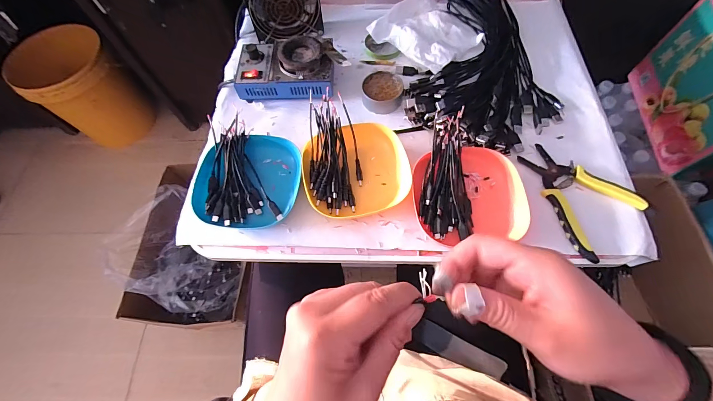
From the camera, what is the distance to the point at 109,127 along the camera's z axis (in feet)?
3.548

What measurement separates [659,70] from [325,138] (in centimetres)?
87.0

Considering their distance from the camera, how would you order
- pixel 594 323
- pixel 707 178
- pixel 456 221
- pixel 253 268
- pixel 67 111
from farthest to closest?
pixel 67 111 → pixel 707 178 → pixel 253 268 → pixel 456 221 → pixel 594 323

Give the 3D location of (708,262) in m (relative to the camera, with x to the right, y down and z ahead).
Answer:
(0.607, 0.108, 0.542)

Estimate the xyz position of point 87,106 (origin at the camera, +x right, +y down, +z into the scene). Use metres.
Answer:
(-0.839, -0.293, 0.981)

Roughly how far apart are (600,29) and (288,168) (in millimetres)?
865

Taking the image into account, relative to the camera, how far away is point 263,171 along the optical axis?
1.478 feet

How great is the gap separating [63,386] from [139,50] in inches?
36.64

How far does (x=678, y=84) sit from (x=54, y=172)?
189.0 centimetres

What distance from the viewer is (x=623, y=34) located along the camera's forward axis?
0.757 meters

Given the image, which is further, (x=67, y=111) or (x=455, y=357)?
(x=67, y=111)

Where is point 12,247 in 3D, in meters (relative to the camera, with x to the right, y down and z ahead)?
(-1.158, 0.157, 1.058)

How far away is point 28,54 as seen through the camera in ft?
3.035

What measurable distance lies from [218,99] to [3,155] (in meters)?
1.229

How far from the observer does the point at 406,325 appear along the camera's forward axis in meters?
0.199

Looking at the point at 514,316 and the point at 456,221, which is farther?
the point at 456,221

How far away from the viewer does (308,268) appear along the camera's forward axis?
424 millimetres

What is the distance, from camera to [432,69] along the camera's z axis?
1.633ft

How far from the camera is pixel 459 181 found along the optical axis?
408 millimetres

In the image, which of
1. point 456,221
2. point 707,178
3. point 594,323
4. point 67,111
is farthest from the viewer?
point 67,111

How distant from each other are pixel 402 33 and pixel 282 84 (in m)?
0.221

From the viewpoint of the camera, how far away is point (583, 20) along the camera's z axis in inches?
31.50

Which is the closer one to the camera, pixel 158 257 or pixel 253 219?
pixel 253 219
